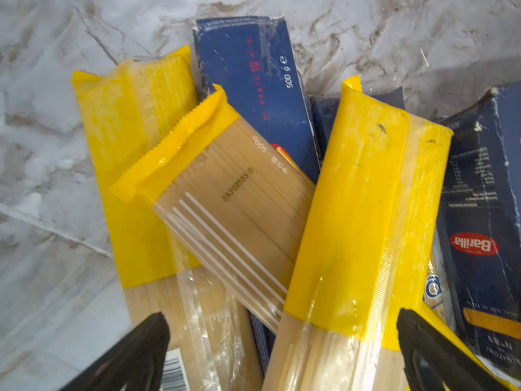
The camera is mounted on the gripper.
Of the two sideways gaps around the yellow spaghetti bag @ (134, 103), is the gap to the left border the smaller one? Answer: Yes
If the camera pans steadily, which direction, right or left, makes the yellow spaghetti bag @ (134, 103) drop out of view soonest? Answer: Right
